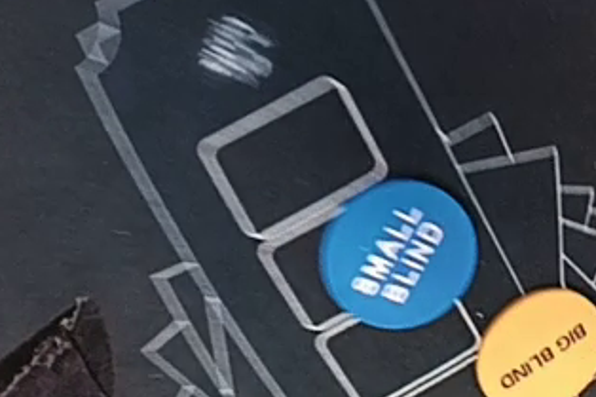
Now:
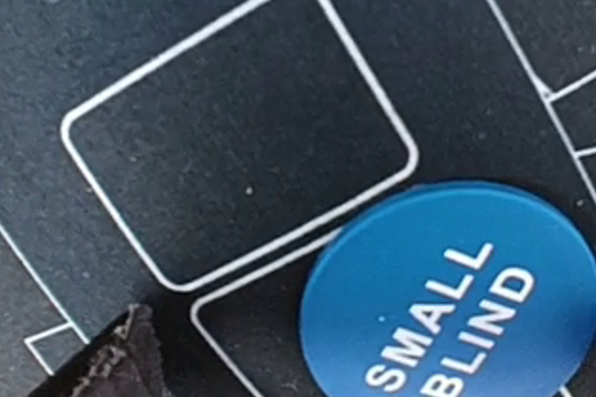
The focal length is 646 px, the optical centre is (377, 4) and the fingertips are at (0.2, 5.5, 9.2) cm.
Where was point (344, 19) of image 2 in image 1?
[349, 98]
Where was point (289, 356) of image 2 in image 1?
[313, 277]
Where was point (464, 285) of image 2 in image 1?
[407, 233]
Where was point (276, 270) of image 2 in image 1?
[313, 228]
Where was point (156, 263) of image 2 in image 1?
[245, 221]
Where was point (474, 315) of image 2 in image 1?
[413, 250]
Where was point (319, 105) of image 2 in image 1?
[336, 139]
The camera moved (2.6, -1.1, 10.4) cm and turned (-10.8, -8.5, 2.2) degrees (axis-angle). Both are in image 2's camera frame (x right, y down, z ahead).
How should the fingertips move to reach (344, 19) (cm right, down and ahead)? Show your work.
Match in image 1: (349, 98)
Lens distortion: small
Without the rotation = (349, 98) rotated by (10.8, 8.5, -2.2) degrees = (446, -25)
Parallax in x = 446 − 344 = 102 px
Pixels from centre = 446 − 377 = 69 px
Depth = (focal length × move right − pixels from centre × move ahead) ÷ parallax = (646 × 2.6 − 69 × 10.4) ÷ 102 = (1679.6 − 717.6) ÷ 102 = 962 ÷ 102 = 9.4 cm
Right of the camera = (x − centre x) × depth ÷ focal length = (344 − 377) × 9.4 ÷ 646 = -0.5 cm
Down from the camera = (y − centre y) × depth ÷ focal length = (19 − 4) × 9.4 ÷ 646 = 0.2 cm
Offset = (right, down, depth) − fingertips = (-0.5, 0.2, 9.4) − (0.2, 5.5, 9.2) = (-0.7, -5.3, 0.2) cm
Between the fingers? no
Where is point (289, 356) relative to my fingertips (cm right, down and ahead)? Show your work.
Match in image 1: (313, 277)
Lens distortion: large, but it mostly cancels out here
Without the rotation = (313, 277) rotated by (10.8, 8.5, -2.2) degrees = (418, 142)
Parallax in y = 142 − 356 = -214 px
Pixels from centre = 142 − 4 = 138 px
Depth = (focal length × move down − pixels from centre × move ahead) ÷ parallax = (646 × (-1.1) − 138 × 10.4) ÷ (-214) = (-710.6 − 1435.2) ÷ (-214) = -2145.8 ÷ (-214) = 10.0 cm
Right of the camera ≈ -1.5 cm
Down from the camera ≈ 6.1 cm
Offset = (right, down, depth) − fingertips = (-1.5, 6.1, 10.0) − (0.2, 5.5, 9.2) = (-1.7, 0.6, 0.8) cm
Between the fingers? yes
